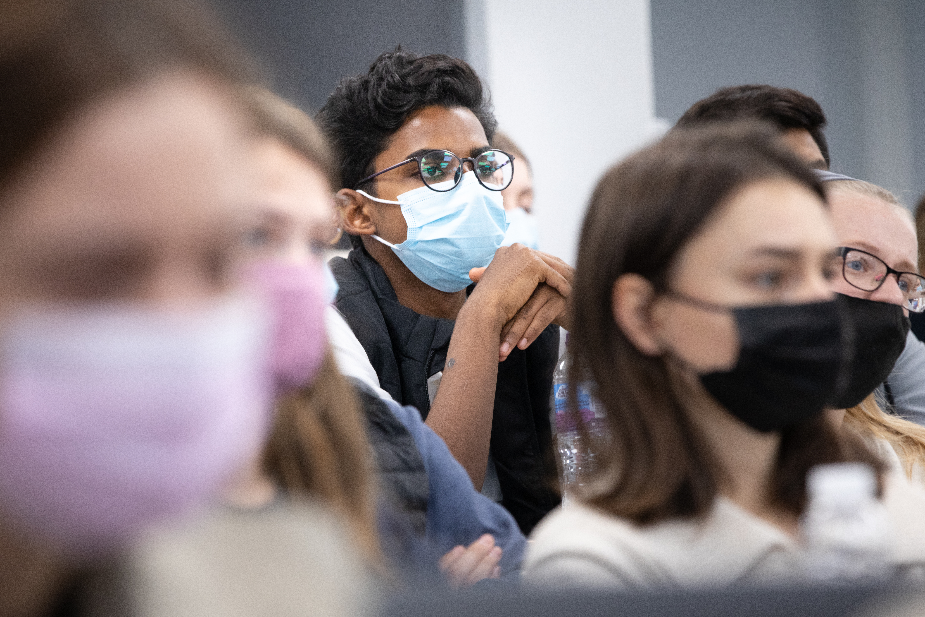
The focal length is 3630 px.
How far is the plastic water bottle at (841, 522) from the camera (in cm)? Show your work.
Endpoints: (847, 462), (847, 582)
Real size: about 10.6 cm
Size in the image = 582 - 462 = 120 px
Distance from the camera = focal length * real size / size in the image = 3630 * 10.6 / 120 = 320.6 cm
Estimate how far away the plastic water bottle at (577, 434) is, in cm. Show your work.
Endpoints: (569, 341), (578, 490)
Real size: about 17.1 cm
Size in the image = sqrt((578 - 569)^2 + (490 - 341)^2) = 149 px
Distance from the camera = focal length * real size / size in the image = 3630 * 17.1 / 149 = 416.6 cm
